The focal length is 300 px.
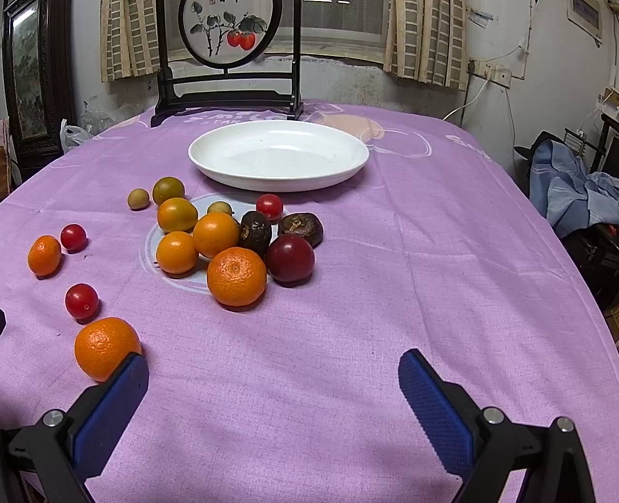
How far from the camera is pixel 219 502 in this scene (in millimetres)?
102

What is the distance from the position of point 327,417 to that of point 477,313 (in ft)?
0.50

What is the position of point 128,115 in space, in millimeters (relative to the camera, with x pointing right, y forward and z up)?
(-919, 1248, 734)

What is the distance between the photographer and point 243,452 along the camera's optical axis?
0.415 feet

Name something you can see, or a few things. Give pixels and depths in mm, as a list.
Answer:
- plum (290, 259): 224 mm

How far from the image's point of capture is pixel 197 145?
402 mm

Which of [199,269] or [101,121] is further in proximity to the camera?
[101,121]

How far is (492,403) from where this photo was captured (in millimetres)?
156

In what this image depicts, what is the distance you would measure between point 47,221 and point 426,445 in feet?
1.55

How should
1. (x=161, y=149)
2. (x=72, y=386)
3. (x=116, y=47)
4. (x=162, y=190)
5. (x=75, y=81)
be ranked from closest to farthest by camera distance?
1. (x=72, y=386)
2. (x=162, y=190)
3. (x=161, y=149)
4. (x=116, y=47)
5. (x=75, y=81)

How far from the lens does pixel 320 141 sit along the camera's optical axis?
1.579 ft

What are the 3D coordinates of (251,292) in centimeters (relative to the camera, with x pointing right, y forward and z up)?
(-4.0, 20.5, -2.9)

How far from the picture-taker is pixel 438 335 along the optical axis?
0.657 ft

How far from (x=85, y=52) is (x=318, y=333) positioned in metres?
1.86

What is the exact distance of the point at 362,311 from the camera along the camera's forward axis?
0.709 ft

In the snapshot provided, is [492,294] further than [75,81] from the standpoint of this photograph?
No

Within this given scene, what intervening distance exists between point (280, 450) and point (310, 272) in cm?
14.7

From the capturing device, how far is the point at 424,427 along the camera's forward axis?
0.08 m
